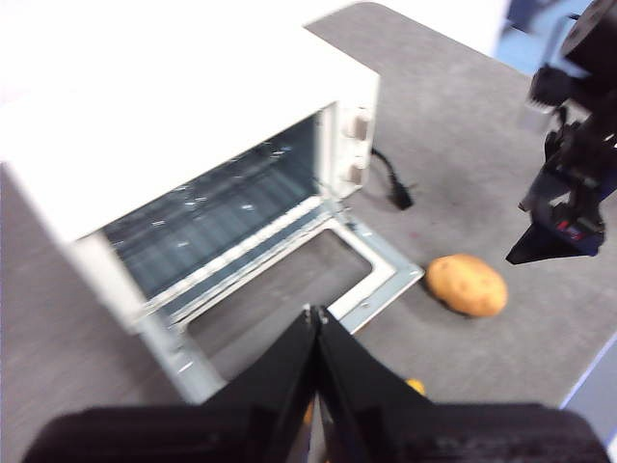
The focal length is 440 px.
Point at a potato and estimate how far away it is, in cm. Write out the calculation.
Location: (461, 280)
Edges: (434, 260), (501, 309)
Size in pixels = √((501 − 434)² + (309 − 260)²) = 83 px
Real size ≈ 9.2 cm
Depth = focal length × real size ÷ size in pixels = 440 × 9.2 ÷ 83 = 48.8 cm
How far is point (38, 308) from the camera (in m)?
0.539
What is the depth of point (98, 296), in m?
0.548
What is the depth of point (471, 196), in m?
0.654
